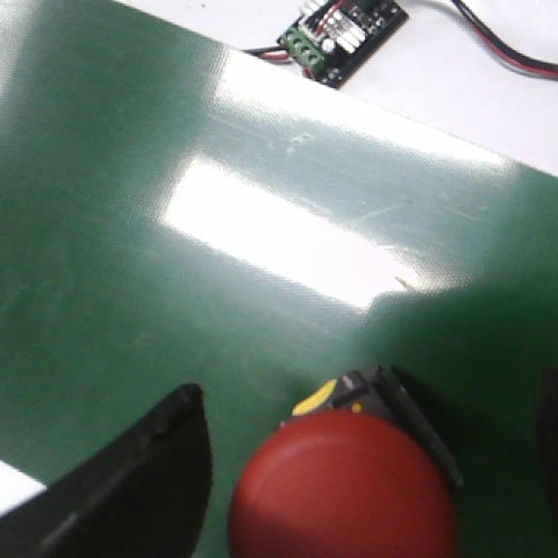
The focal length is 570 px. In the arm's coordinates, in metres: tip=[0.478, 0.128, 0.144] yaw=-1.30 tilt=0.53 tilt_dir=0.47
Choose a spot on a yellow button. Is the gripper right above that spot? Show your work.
Yellow button: pixel (320, 395)
Spot straight below the gripper: (379, 422)
Gap right in the image ≈ -0.015 m
Gap up in the image ≈ 0.005 m
Image right, in the arm's axes = (cos(yaw), sin(yaw)) = (cos(-1.30), sin(-1.30)) = (0.267, -0.964)
Image up, in the arm's axes = (-sin(yaw), cos(yaw)) = (0.964, 0.267)
Move = gap right * image right + gap up * image up = -0.015 * (0.267, -0.964) + 0.005 * (0.964, 0.267) = (0.001, 0.016) m
New position = tip + move = (0.478, 0.128) + (0.001, 0.016) = (0.479, 0.144) m
Distance to move = sqrt(0.001^2 + 0.016^2) = 0.016 m
Lined up (within 0.02 m)? 0.016 < 0.02, so yes
